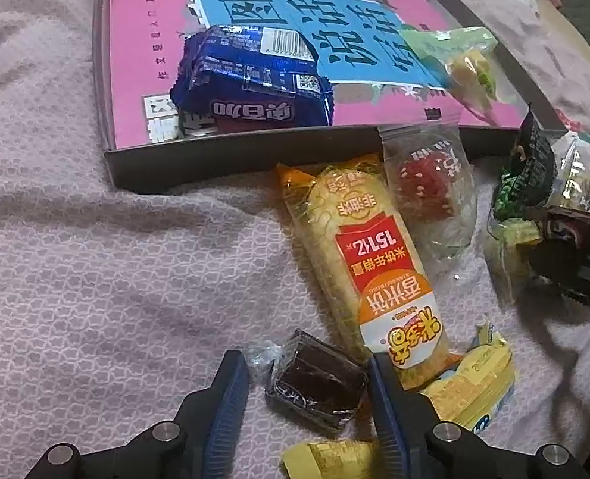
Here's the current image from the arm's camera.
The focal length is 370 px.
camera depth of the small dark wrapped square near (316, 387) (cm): 10
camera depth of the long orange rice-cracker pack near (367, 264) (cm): 12
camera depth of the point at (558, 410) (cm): 14
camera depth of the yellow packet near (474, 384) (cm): 11
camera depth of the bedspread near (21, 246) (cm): 10
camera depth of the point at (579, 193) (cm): 17
